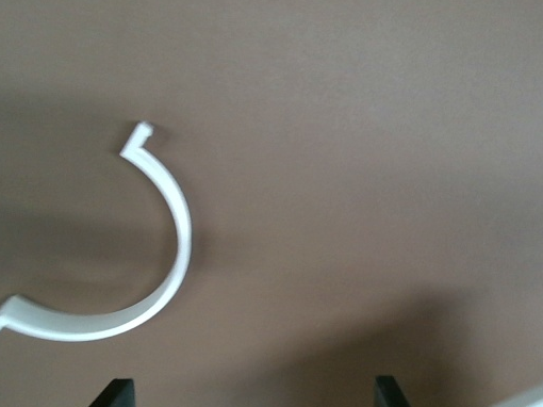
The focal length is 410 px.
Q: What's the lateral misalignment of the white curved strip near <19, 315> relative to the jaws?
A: left by 18.6cm
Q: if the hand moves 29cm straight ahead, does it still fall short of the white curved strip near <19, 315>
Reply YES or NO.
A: NO
